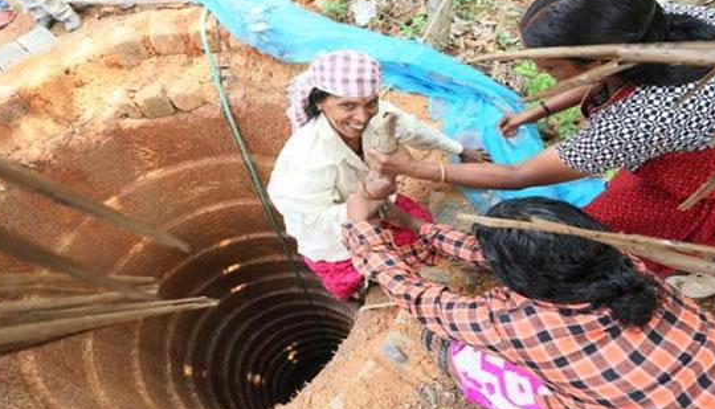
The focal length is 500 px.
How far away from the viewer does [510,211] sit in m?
1.58

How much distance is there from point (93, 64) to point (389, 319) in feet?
10.2

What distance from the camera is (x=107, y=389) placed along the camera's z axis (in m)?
3.93

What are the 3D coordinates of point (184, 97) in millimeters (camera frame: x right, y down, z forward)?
(-1322, -819, 3769)

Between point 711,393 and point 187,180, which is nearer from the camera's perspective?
point 711,393

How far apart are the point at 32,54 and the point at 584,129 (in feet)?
13.9

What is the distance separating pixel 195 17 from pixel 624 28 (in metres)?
3.21

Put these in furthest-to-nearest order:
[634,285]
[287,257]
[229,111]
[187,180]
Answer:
1. [287,257]
2. [187,180]
3. [229,111]
4. [634,285]

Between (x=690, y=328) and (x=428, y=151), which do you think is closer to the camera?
(x=690, y=328)

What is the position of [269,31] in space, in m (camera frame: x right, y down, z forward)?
(-0.60, -1.18, 3.39)

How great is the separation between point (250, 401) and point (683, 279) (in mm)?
5334

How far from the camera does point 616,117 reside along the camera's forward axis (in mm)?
1718

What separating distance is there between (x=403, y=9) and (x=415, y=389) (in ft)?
9.48

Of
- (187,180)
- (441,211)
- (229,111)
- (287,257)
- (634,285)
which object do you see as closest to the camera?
(634,285)

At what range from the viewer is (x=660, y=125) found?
1.66m

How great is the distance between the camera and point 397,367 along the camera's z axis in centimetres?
230

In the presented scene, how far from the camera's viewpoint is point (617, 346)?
146cm

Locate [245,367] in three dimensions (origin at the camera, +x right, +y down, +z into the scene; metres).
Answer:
(-1.50, 2.17, 6.66)

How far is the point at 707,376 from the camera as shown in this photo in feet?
4.83

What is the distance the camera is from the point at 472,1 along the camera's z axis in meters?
4.09

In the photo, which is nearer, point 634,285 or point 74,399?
point 634,285

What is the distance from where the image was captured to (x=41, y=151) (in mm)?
3693

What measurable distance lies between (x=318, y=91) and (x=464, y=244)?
938 millimetres
